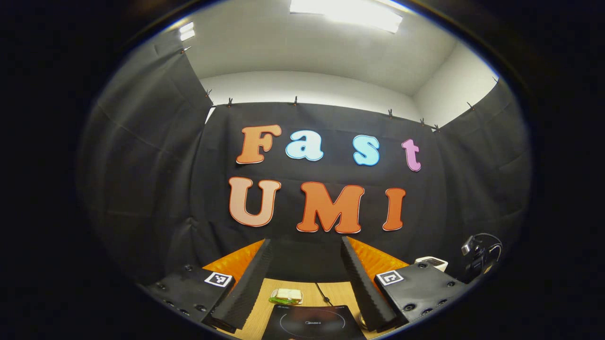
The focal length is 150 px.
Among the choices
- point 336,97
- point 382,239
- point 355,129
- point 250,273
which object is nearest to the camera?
point 250,273

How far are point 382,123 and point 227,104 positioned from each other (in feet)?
4.760

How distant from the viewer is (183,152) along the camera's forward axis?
2.283ft

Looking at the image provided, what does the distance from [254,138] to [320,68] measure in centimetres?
267.8

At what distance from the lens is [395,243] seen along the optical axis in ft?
2.135

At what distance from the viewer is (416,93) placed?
2.314 m

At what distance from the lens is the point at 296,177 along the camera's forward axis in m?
0.824

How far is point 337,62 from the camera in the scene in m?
2.127

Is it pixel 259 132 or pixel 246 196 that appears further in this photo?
pixel 259 132

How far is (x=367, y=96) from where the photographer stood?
7.775 ft

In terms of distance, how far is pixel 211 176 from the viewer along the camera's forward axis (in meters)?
0.811

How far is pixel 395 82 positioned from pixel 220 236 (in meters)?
3.986

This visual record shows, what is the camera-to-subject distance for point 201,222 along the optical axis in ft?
2.213

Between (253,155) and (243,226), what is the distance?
0.490 m

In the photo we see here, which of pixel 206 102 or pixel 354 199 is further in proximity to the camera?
pixel 206 102

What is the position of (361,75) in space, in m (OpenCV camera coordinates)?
(1.263, -2.302, 2.380)

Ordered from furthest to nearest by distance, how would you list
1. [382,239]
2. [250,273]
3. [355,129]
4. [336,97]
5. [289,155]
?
[336,97] → [355,129] → [289,155] → [382,239] → [250,273]

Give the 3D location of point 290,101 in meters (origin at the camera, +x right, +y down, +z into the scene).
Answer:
(-0.113, -0.740, 1.268)

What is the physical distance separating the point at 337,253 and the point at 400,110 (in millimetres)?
3059

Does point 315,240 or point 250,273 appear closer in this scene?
point 250,273

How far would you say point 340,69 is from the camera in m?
2.324

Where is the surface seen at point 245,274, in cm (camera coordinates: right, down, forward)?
(-4.1, 8.4, 7.6)

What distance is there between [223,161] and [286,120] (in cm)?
57.6
